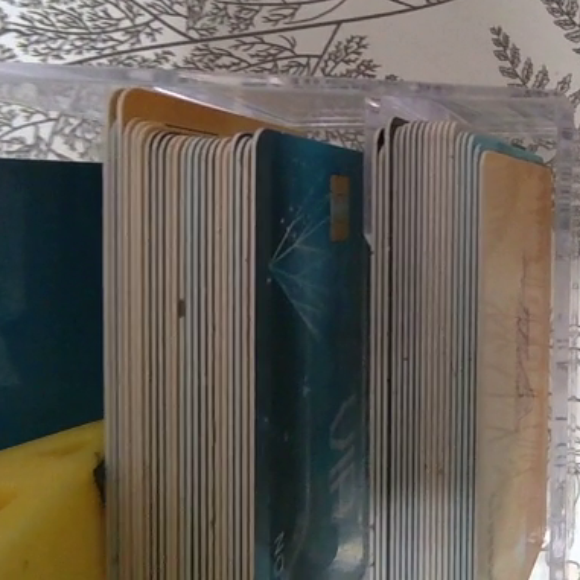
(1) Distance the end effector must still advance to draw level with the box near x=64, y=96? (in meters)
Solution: Approx. 0.070 meters.
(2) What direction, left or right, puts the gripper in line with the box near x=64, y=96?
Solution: Left.
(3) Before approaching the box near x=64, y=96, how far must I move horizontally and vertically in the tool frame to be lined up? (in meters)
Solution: Left 0.075 meters, up 0.038 meters.
